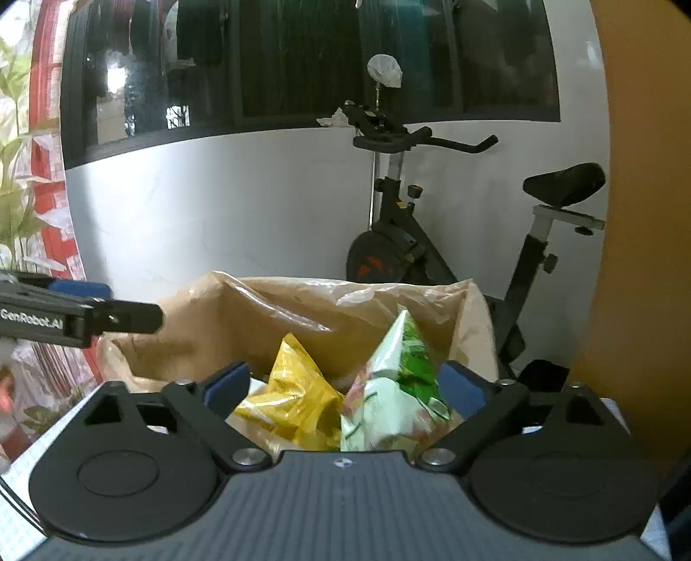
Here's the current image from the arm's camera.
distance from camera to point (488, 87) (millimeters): 1005
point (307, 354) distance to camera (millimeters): 324
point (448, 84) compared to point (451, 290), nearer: point (451, 290)
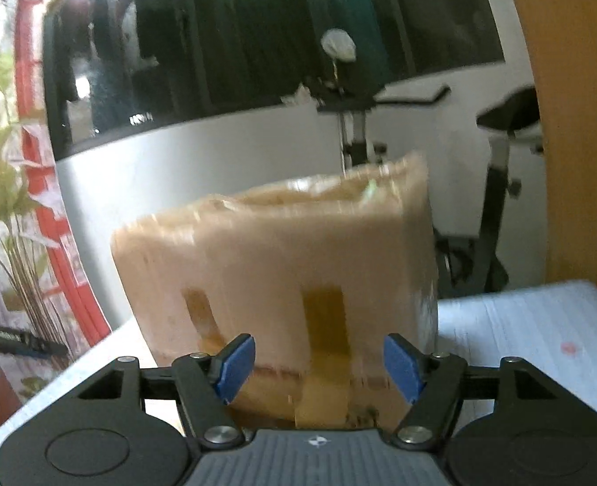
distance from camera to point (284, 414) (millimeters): 260
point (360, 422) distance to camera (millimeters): 227
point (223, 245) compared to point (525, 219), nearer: point (223, 245)
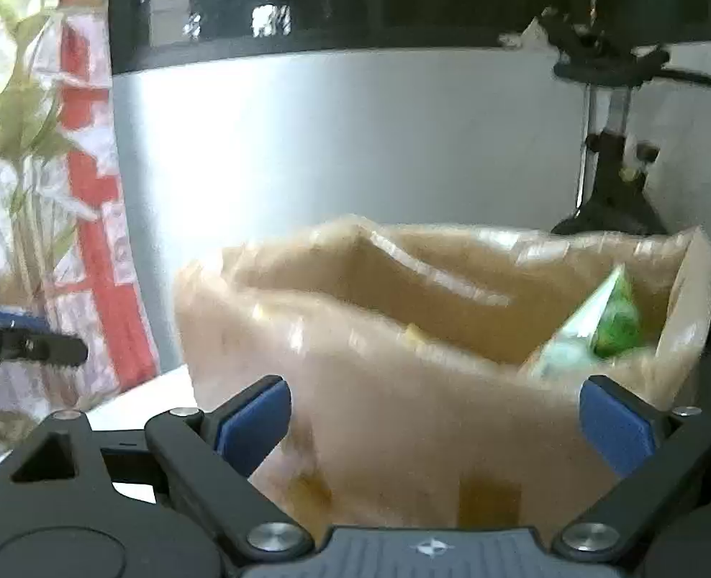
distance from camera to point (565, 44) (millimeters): 1075
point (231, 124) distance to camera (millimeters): 1214
